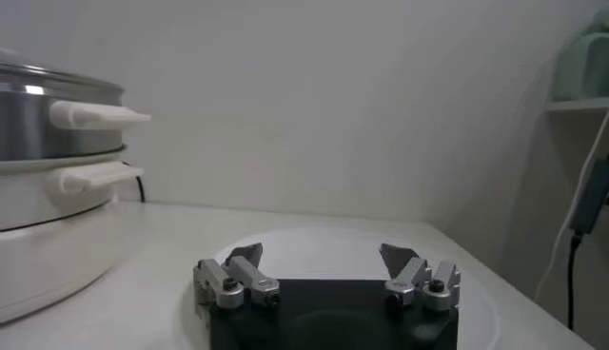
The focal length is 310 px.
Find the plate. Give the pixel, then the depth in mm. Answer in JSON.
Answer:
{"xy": [324, 243], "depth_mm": 488}

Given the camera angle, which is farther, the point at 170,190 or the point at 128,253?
the point at 170,190

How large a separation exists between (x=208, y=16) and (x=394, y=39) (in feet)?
1.235

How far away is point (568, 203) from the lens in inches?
28.36

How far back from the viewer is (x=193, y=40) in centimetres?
62.4

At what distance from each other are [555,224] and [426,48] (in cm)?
51.5

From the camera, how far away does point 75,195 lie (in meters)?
0.304

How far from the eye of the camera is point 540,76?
664 millimetres

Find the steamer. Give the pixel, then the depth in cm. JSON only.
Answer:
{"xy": [38, 114], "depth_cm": 26.2}

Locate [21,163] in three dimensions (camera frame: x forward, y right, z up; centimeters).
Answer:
(25.4, -23.6, 1.1)

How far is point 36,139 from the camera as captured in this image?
264 millimetres

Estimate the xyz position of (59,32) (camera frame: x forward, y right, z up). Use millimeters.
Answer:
(619, -498, 287)

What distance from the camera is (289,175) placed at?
67.8 cm

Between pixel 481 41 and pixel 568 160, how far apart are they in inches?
13.50

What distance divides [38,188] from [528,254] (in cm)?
91.4

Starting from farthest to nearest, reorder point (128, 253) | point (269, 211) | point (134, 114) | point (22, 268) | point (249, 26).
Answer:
point (269, 211) → point (249, 26) → point (128, 253) → point (134, 114) → point (22, 268)

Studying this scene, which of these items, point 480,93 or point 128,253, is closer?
point 128,253

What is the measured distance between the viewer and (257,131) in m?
0.657

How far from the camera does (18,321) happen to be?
285mm
